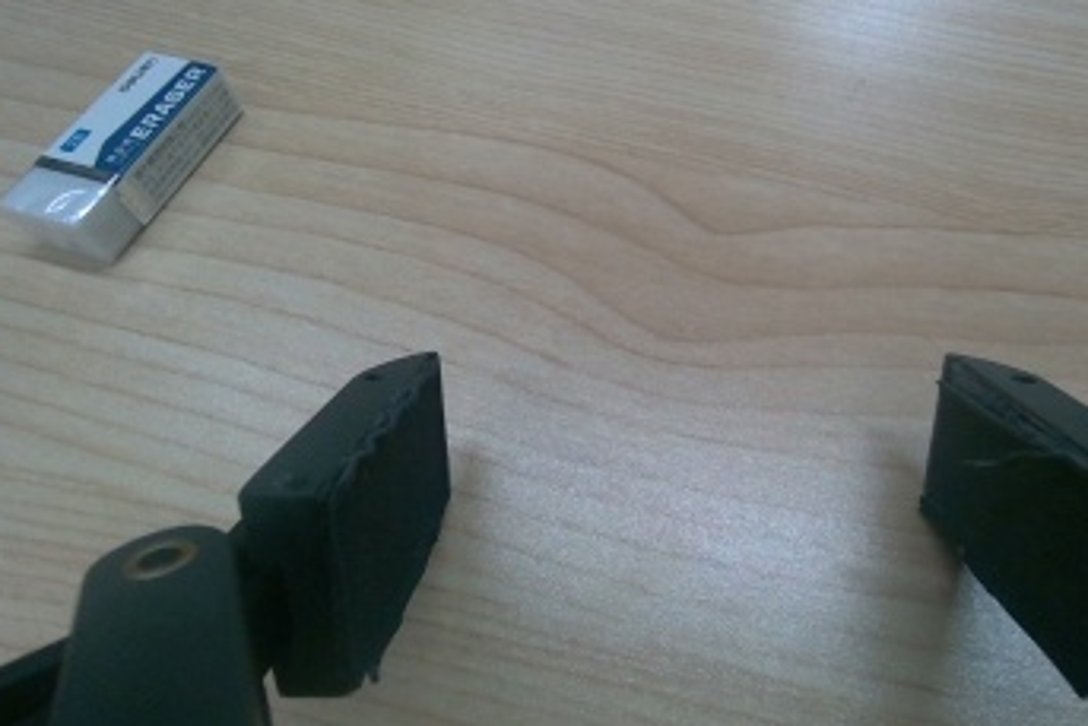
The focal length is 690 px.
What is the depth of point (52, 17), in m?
0.160
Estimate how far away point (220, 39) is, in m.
0.157
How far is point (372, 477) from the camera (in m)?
0.069
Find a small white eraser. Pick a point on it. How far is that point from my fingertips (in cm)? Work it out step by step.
Where the fingertips would meet: at (684, 397), depth ≈ 11.2 cm
Small white eraser: at (109, 172), depth ≈ 12.2 cm
Forward = object depth - fingertip depth = 12.2 - 11.2 = 1.0 cm
Right of the fingertips ≈ -10.2 cm
Down from the fingertips ≈ -3.9 cm
Distance = sqrt(forward^2 + right^2 + down^2) = sqrt(1.0^2 + (-10.2)^2 + (-3.9)^2) = 11.0 cm
